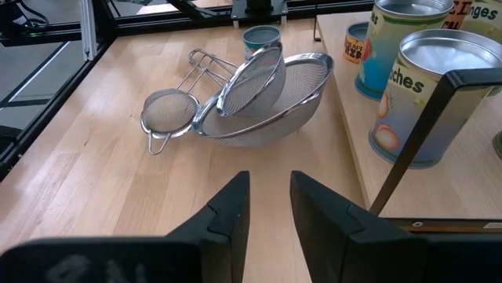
The lateral move that lines the hand up with the smaller strainer at (252, 90) is 0.4 inches to the left.
To be level with the smaller strainer at (252, 90), the gripper must still advance 8.7 inches.
Counting only the direction the gripper points, the tomato can at (401, 16) is ahead of the jaw tips by 6.2 inches.
Aligning the claw with the tomato can at (401, 16) in the gripper's own frame takes 4.9 inches to the right and 3.2 inches up.
